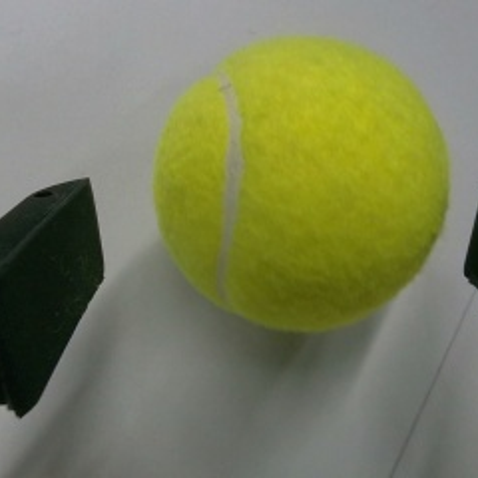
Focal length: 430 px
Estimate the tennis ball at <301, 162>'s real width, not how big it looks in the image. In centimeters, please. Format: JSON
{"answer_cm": 5.9}

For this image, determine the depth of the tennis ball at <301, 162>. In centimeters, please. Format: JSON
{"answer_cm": 7.2}

